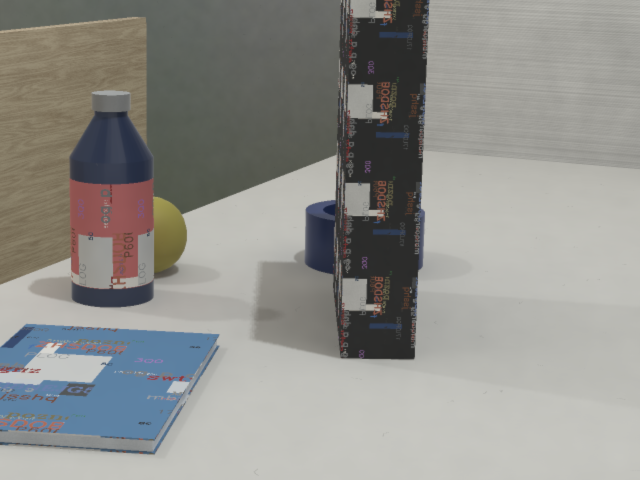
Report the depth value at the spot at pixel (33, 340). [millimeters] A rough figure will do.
I'd say 960 mm.
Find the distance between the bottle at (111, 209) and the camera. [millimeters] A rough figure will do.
1062 mm.
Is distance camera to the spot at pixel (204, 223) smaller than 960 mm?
No
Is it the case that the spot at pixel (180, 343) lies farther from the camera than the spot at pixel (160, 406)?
Yes
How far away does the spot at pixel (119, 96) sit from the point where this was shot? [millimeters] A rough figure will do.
Roughly 1063 mm from the viewpoint.
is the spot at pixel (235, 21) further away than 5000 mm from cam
No
